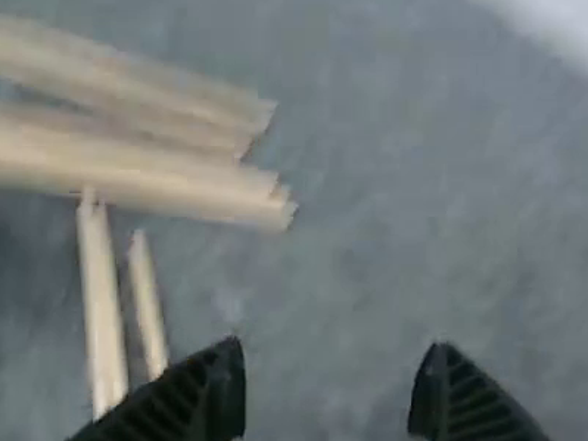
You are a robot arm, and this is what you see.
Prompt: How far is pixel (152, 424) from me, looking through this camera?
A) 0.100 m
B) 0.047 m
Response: A)

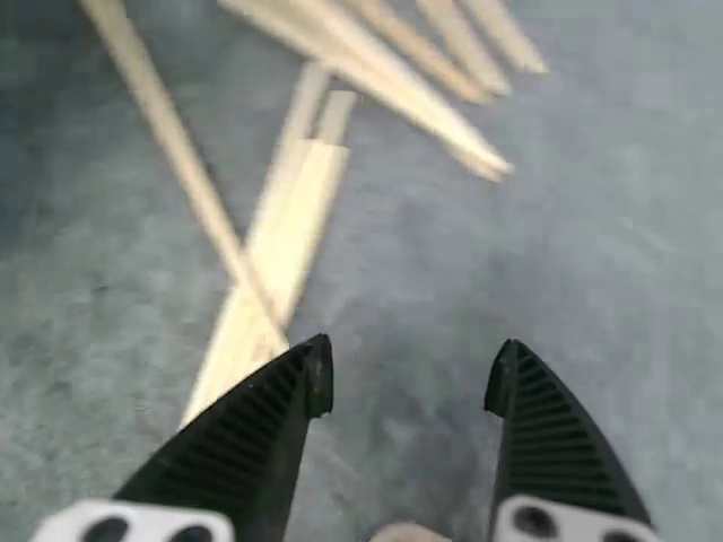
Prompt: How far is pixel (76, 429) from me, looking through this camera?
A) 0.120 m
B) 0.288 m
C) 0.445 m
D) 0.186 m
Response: D)

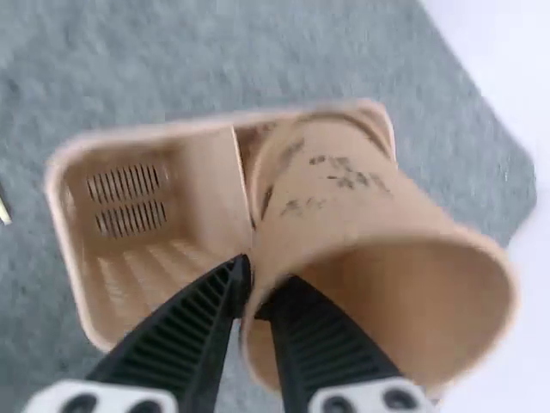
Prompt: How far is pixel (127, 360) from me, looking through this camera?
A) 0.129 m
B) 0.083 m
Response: B)

